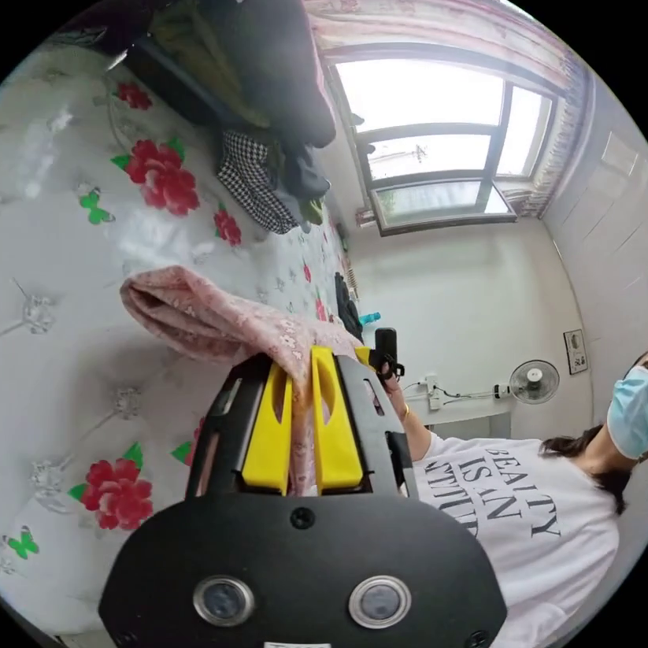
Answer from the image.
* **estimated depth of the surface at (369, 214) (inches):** 80
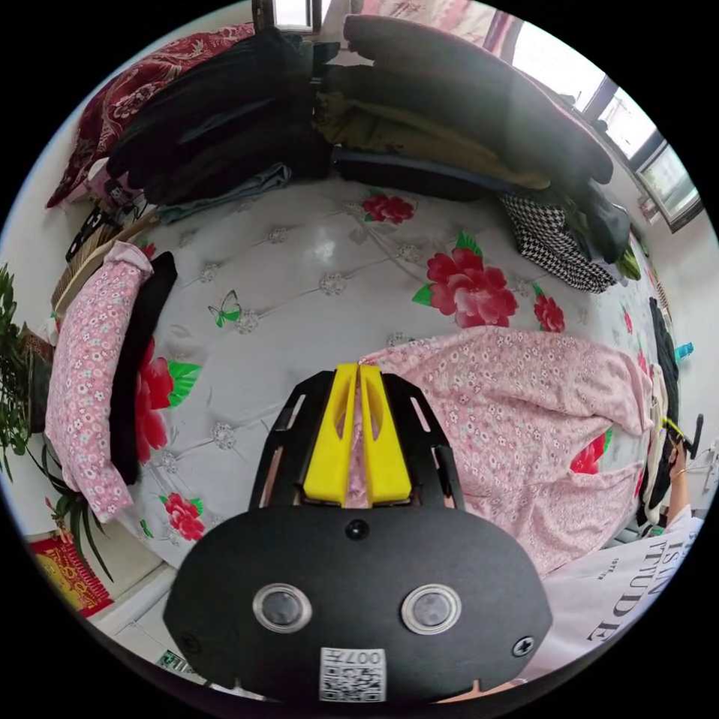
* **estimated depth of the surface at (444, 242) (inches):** 10
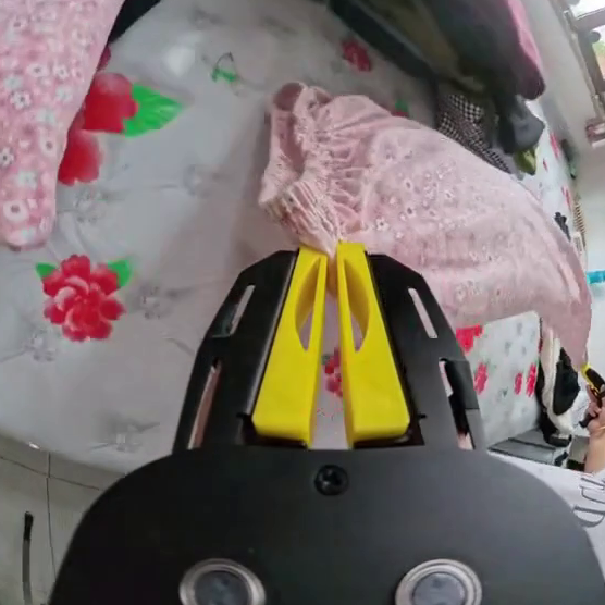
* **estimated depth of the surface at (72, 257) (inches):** 9
